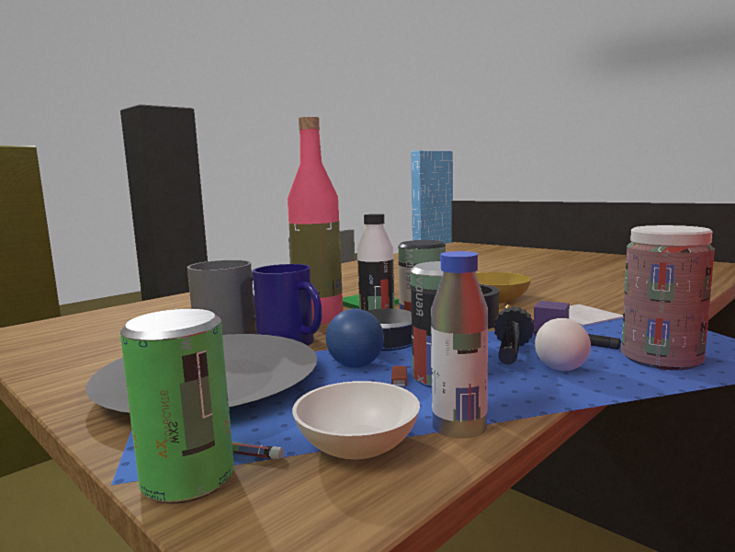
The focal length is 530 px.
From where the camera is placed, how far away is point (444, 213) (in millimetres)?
2429

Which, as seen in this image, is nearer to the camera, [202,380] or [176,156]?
[202,380]

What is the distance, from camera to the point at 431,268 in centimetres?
53.3

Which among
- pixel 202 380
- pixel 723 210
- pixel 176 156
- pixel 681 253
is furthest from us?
pixel 176 156

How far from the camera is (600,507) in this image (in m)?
1.473

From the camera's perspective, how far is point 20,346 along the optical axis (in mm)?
734

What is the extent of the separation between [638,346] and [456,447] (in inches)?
11.01

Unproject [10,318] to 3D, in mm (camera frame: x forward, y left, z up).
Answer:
(1808, 1216, -146)

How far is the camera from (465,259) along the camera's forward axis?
0.419 metres

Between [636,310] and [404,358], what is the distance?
261 millimetres

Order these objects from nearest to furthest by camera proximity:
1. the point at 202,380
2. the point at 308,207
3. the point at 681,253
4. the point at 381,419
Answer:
1. the point at 202,380
2. the point at 381,419
3. the point at 681,253
4. the point at 308,207

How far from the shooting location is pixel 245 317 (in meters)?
0.730

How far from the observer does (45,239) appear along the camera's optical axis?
1858 millimetres

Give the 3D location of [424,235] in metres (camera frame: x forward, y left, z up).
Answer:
(2.344, -0.254, 0.181)

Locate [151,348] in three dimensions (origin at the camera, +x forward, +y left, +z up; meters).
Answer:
(0.337, 0.138, -0.046)

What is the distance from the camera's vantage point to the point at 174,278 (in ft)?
6.288

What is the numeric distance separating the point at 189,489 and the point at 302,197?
0.478 m

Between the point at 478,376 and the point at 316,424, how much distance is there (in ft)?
0.459

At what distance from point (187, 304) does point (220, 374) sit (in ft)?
2.022

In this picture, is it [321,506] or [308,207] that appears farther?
[308,207]

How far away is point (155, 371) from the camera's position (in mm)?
340

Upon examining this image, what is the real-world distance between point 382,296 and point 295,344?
0.175m
